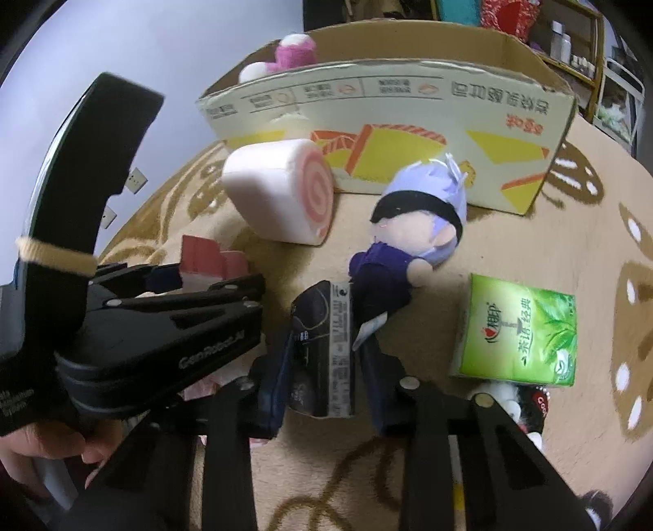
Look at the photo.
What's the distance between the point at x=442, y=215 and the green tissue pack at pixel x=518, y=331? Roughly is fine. roughly 0.07 m
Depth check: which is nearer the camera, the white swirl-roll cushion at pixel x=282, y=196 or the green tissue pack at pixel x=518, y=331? the green tissue pack
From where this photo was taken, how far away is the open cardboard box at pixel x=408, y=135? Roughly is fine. roughly 0.13 m
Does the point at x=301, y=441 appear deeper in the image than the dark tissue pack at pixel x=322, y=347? yes
